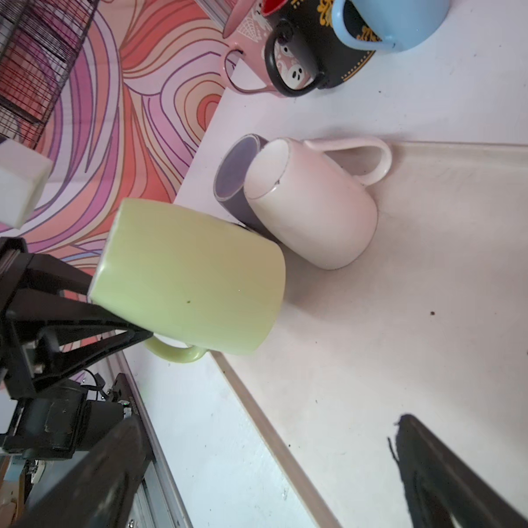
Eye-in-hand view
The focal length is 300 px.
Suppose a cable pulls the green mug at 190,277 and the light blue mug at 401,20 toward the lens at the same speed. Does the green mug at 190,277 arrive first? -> Yes
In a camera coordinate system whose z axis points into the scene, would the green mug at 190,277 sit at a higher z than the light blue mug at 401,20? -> No
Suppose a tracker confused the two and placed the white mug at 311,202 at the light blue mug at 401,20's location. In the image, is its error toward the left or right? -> Right
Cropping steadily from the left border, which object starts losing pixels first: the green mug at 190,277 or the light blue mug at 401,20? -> The green mug
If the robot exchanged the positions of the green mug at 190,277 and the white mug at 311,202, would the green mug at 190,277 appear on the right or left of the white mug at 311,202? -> Right
